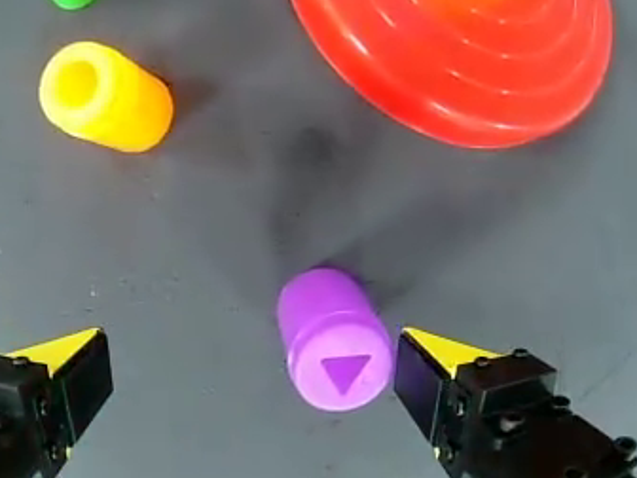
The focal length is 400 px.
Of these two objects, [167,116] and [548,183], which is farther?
[548,183]

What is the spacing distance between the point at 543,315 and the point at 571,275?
0.025 metres

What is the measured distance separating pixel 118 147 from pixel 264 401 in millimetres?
118

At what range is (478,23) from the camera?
12.8 centimetres

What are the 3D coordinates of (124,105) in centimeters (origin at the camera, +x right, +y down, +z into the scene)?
(-5.6, -3.8, 10.1)

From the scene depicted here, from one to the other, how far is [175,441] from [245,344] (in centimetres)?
6.3

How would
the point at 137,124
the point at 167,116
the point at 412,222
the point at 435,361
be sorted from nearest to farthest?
the point at 435,361
the point at 137,124
the point at 167,116
the point at 412,222

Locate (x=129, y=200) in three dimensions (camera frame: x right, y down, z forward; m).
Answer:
(-0.073, -0.014, 0.144)

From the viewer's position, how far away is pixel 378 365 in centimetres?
10.8

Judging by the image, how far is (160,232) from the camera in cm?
14.8

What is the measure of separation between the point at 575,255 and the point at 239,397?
17.1cm

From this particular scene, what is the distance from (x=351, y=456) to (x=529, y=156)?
0.159 metres

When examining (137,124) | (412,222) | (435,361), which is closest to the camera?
(435,361)

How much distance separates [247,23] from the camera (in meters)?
0.139

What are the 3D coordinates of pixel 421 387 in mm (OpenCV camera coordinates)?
(27, 38, 95)

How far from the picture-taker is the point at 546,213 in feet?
0.543

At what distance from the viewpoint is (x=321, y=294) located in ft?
0.416

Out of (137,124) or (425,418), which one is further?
(137,124)

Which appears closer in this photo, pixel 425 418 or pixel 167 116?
pixel 425 418

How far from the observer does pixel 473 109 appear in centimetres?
13.4

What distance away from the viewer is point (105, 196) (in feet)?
0.468

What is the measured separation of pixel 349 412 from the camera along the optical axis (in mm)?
167

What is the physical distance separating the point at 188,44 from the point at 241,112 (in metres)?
0.036
